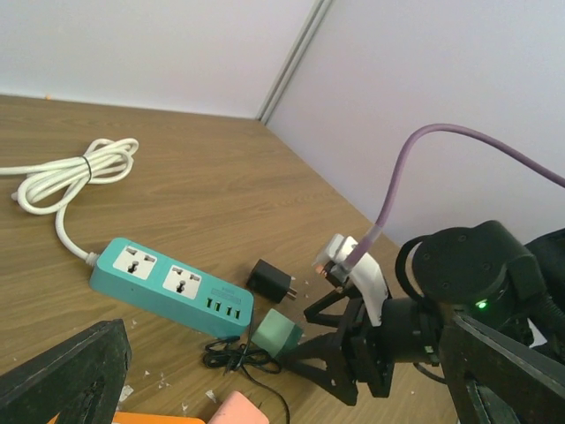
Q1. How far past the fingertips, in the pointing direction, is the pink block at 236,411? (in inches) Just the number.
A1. 4.4

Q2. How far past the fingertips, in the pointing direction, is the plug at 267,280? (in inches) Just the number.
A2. 10.8

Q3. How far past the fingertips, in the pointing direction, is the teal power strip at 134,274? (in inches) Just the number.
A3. 7.9

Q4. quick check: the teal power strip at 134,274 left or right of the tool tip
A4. left

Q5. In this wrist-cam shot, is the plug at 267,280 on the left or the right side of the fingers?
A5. left

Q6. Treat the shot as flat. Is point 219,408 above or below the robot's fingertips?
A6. below

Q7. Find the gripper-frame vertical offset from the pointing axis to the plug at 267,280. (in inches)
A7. down 7.1

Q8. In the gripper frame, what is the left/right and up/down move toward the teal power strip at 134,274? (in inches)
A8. left 5.5; down 4.7

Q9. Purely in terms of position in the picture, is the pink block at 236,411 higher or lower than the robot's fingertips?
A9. lower

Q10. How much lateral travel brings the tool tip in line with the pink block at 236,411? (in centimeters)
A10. left 3.7

